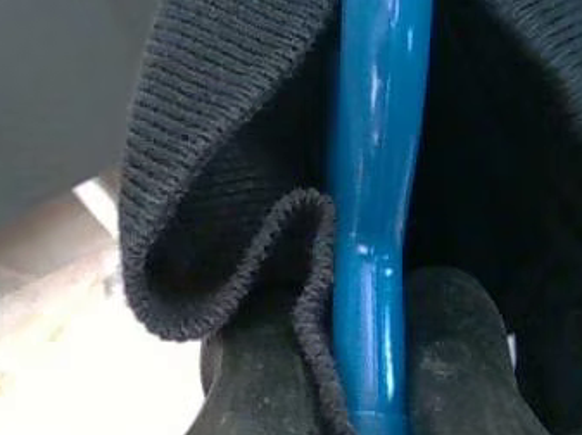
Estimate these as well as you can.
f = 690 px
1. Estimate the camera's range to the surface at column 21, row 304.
It's 1166 millimetres away.
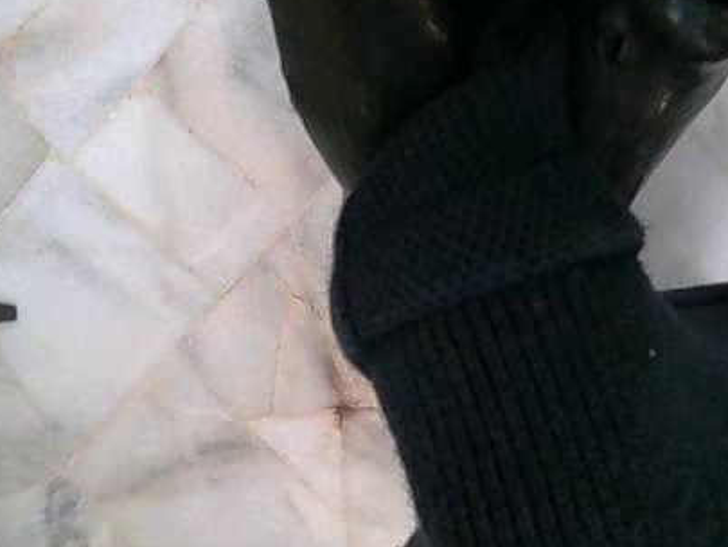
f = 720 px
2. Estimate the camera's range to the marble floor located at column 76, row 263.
It's 958 millimetres away.
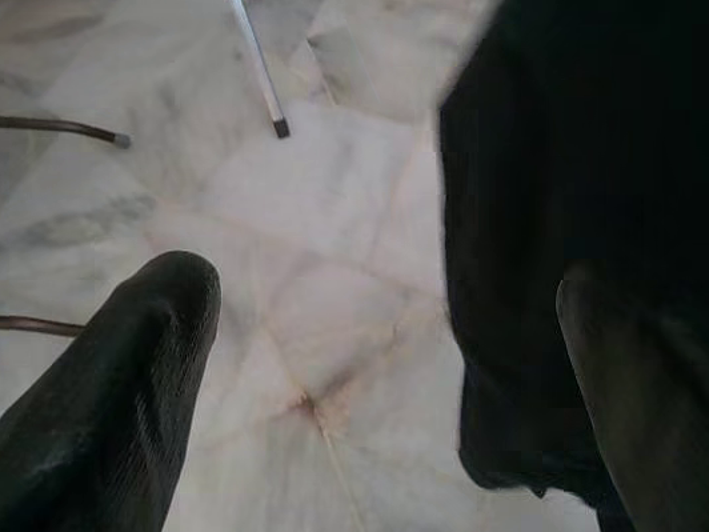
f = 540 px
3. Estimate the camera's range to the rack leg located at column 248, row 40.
It's 868 millimetres away.
